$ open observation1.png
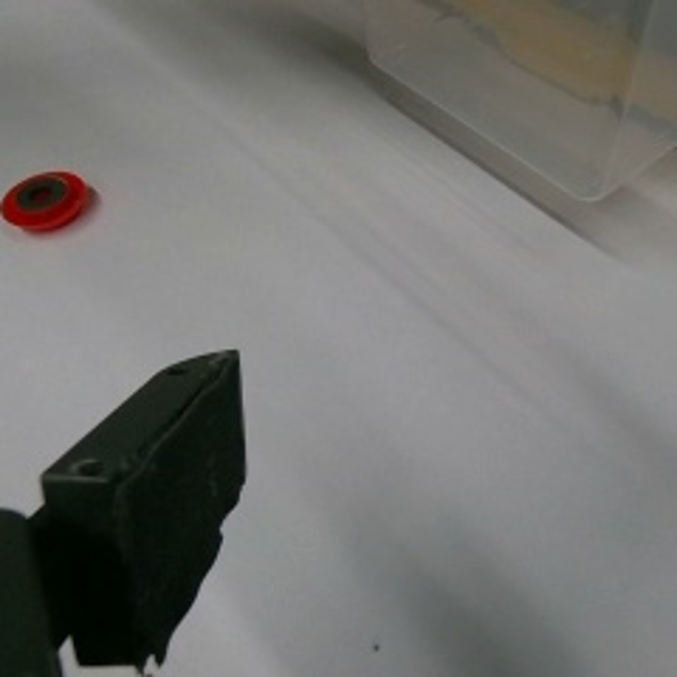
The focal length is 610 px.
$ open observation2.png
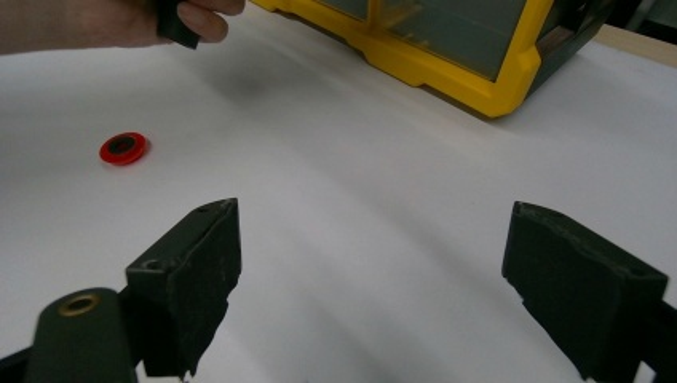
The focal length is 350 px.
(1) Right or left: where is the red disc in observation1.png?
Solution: left
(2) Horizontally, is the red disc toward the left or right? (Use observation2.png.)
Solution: left
